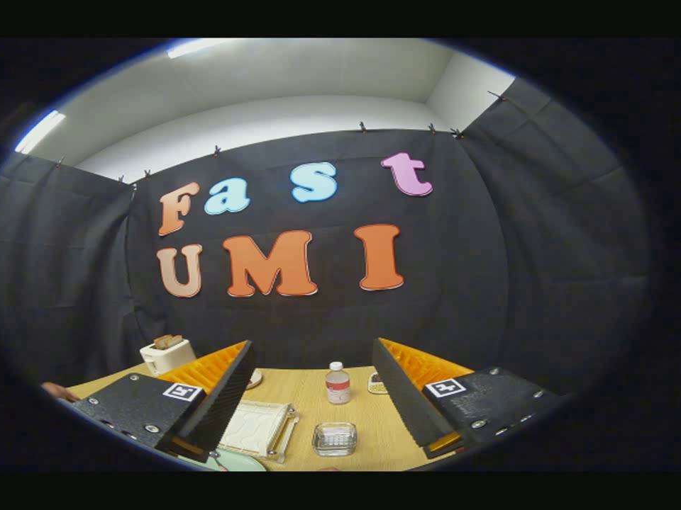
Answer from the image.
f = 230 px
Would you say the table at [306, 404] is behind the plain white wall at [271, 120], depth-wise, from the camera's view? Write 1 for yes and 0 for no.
0

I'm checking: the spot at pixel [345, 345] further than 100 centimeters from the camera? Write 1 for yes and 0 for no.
0

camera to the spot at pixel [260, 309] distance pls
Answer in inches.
30.6

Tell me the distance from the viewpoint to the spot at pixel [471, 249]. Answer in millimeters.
793

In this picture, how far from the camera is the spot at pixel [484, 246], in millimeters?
794

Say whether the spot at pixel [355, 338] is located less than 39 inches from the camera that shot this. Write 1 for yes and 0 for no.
1

